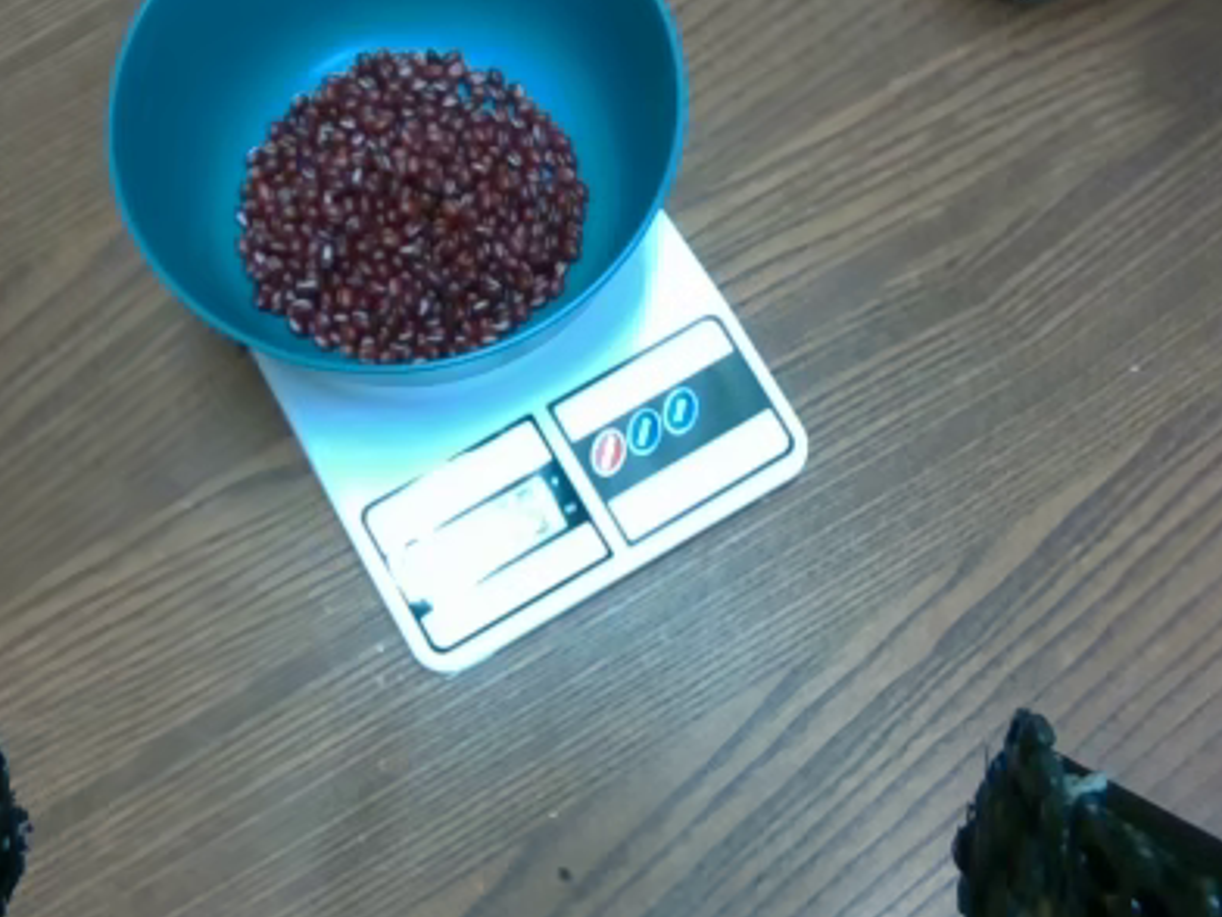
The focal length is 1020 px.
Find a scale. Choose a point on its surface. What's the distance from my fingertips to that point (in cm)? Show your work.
Where the fingertips would meet: at (502, 794), depth ≈ 9.5 cm
Scale: at (519, 478), depth ≈ 34.2 cm
Ahead = object depth − fingertip depth = 34.2 − 9.5 = 24.7 cm
Right of the fingertips ≈ 0.3 cm
Down from the fingertips ≈ -1.9 cm
Total distance = √(ahead² + right² + down²) = √(24.7² + 0.3² + (-1.9)²) = 24.8 cm
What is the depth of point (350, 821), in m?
0.33
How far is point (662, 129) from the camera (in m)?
0.29
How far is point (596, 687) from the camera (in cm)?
34.0
